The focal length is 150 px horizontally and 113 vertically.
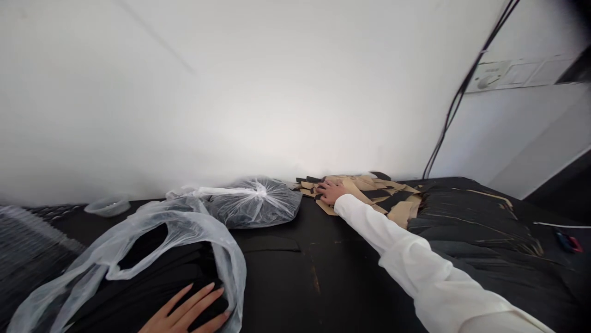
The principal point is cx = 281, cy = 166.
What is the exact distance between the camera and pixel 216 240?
1.174 feet

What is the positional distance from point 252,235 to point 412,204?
51.2 centimetres

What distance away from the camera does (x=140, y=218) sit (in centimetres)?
35.4

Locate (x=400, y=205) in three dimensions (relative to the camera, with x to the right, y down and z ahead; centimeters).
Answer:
(38.2, 16.6, 47.1)

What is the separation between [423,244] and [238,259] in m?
0.35

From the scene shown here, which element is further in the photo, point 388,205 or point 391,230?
point 388,205

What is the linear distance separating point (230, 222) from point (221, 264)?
0.425 feet

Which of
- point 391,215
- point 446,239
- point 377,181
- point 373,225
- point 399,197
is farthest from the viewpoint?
point 377,181

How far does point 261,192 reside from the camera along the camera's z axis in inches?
18.25

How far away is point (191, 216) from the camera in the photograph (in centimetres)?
38.6

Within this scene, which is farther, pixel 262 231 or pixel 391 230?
pixel 262 231

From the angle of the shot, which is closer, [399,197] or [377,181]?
[399,197]

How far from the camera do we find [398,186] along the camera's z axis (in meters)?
0.57

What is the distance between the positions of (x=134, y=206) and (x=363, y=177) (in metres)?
1.02

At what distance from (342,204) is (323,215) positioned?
0.10 m

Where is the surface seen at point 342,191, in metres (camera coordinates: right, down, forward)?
(0.212, 0.114, 0.511)

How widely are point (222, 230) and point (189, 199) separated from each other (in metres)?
0.22

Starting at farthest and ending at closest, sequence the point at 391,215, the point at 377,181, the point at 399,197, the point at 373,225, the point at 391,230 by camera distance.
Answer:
the point at 377,181, the point at 399,197, the point at 391,215, the point at 373,225, the point at 391,230

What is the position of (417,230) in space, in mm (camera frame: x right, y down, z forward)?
(363, 225, 391)

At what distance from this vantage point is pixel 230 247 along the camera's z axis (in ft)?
1.12

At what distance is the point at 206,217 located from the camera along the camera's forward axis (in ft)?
1.26

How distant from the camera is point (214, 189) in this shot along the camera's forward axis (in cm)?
38.5

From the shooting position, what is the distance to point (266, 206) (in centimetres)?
45.1
